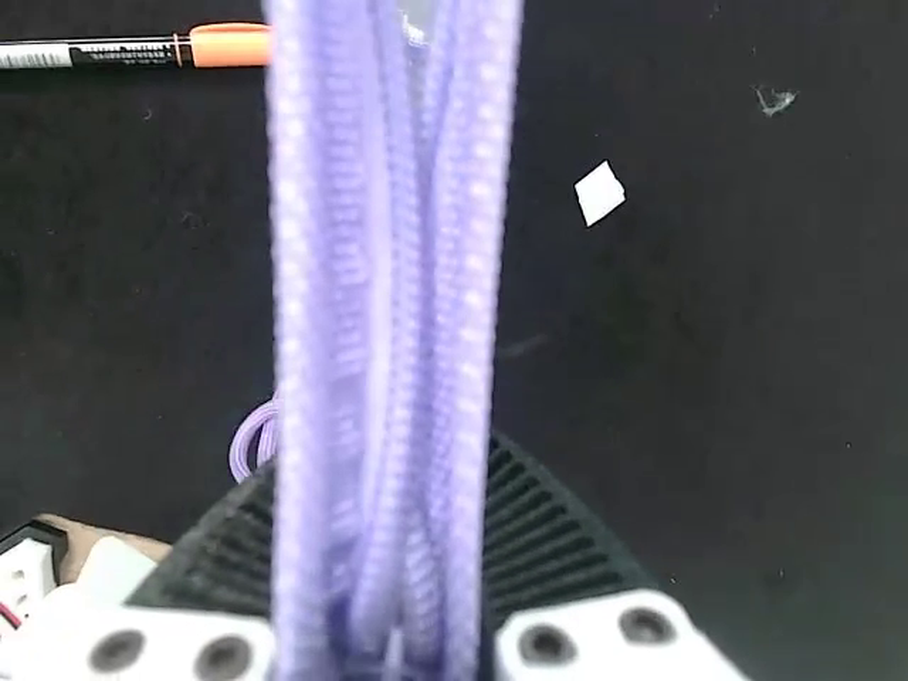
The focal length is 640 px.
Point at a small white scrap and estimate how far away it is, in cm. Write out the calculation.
Location: (600, 192)
Edge pixels: (580, 206), (616, 180)
Size in the image = sqrt((616 - 580)**2 + (206 - 180)**2) = 44 px
Real size ~ 2.2 cm
Depth = focal length * real size / size in the image = 640 * 2.2 / 44 = 32.0 cm
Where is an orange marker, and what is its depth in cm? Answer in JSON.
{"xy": [216, 46], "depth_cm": 24.6}
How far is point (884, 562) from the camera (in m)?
0.382
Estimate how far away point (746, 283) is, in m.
0.334
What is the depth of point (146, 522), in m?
0.259
